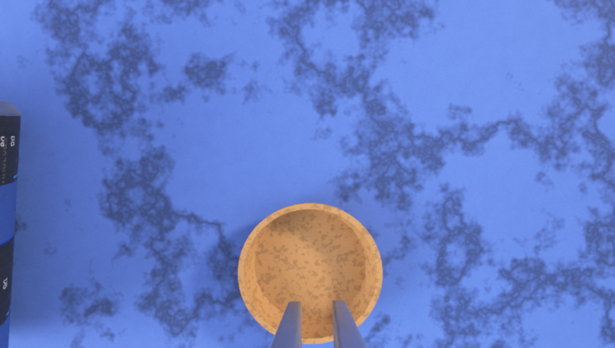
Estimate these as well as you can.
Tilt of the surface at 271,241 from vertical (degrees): 90
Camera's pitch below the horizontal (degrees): 85
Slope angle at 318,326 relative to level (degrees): 73
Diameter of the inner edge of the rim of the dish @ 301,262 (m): 0.055
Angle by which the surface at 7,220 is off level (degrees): 74
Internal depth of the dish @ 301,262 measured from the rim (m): 0.012
